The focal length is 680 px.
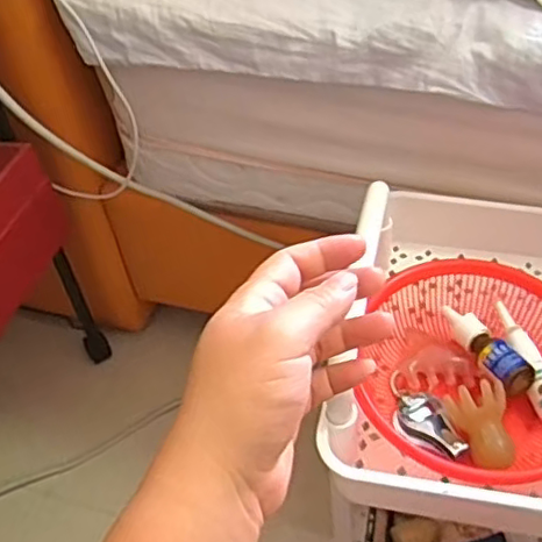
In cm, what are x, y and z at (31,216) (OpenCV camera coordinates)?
(-22.1, -5.2, 65.7)

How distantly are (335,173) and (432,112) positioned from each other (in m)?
0.122

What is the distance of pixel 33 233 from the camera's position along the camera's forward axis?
0.666 m

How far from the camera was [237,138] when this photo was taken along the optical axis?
686 millimetres

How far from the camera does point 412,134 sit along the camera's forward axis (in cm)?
60.6

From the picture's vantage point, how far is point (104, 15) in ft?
1.917

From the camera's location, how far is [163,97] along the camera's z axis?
2.234 feet

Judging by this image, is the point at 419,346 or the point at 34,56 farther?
the point at 34,56

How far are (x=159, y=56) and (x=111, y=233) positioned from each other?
315mm

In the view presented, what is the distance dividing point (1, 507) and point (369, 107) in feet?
2.069

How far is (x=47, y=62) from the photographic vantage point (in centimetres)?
66.0

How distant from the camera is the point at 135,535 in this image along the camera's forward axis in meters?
0.254

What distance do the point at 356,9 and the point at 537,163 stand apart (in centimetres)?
20.3

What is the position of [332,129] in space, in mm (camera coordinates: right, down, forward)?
(58, -135, 641)

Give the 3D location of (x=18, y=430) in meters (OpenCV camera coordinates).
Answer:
(-0.317, 0.198, 0.927)

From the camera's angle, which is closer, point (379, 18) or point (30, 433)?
point (379, 18)

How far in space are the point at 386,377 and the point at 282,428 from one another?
27.2 cm

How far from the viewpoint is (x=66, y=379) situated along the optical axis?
978mm

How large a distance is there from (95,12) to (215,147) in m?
0.175

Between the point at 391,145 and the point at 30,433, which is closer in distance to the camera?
the point at 391,145

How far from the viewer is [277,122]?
2.164ft

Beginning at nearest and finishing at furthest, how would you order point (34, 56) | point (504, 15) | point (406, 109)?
1. point (504, 15)
2. point (406, 109)
3. point (34, 56)

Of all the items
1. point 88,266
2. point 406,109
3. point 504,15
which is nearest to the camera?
point 504,15
